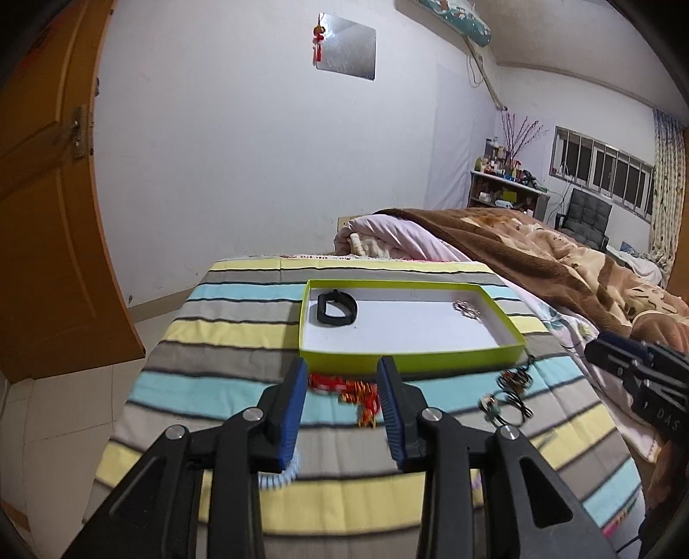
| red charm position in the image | column 349, row 389 |
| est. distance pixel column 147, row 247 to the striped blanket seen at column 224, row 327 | 103.0 centimeters |
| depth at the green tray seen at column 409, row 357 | 25.9 centimeters |
